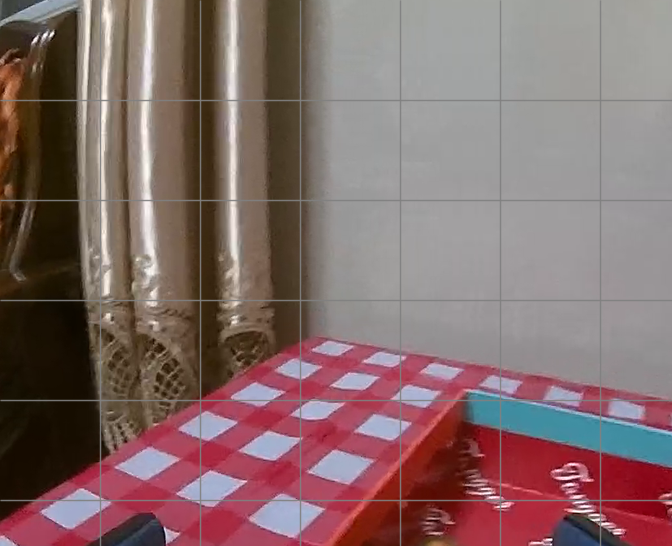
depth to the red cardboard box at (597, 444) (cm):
31.3
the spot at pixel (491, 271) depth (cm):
58.2
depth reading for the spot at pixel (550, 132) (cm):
53.1
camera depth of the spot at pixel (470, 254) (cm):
59.0
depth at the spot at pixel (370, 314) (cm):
65.5
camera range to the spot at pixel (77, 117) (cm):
61.6
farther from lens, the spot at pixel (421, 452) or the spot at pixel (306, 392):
spot at pixel (306, 392)
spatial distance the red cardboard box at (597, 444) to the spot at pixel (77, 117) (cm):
59.5
